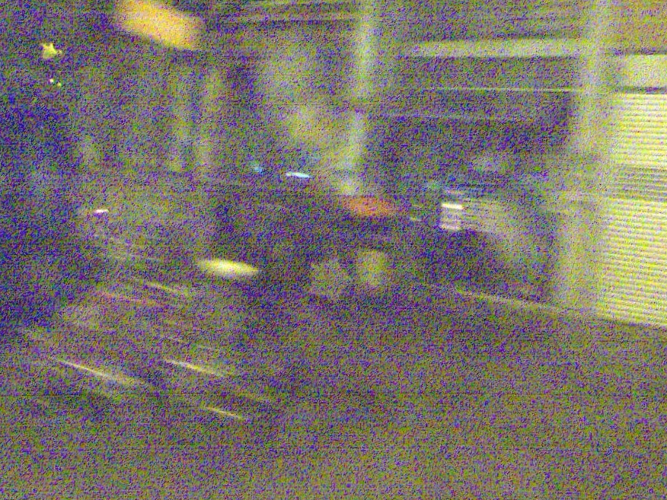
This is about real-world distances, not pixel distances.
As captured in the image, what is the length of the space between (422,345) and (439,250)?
14.6 ft

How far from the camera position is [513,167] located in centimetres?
1356

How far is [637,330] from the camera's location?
10559 millimetres

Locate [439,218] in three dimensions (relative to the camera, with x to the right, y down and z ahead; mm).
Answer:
(2128, -617, 15076)

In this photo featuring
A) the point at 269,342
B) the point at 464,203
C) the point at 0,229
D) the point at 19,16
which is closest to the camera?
the point at 269,342

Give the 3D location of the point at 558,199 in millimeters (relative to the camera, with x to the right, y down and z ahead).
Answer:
(3412, -749, 11463)

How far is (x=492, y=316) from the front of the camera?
9873 mm

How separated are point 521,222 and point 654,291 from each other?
10.8 feet

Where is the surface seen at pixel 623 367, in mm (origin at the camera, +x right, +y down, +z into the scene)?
(3012, 1175, 7906)

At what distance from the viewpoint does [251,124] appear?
56.5 ft

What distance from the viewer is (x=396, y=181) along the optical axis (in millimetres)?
13205

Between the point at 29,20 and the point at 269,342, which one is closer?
the point at 269,342

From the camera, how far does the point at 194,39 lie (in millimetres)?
6883

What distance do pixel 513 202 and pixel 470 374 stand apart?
5.37 m

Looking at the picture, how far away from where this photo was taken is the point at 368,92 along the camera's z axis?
1264 cm

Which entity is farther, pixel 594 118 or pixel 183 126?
pixel 183 126

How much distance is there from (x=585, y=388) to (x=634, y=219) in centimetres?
469

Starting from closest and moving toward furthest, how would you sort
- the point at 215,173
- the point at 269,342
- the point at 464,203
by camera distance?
the point at 269,342, the point at 464,203, the point at 215,173

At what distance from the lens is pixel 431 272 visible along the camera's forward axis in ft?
40.4

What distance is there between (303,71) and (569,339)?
7.10 m

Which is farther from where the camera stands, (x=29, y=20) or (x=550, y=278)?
(x=29, y=20)

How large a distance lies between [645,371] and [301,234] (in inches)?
158

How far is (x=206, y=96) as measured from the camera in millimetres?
14332
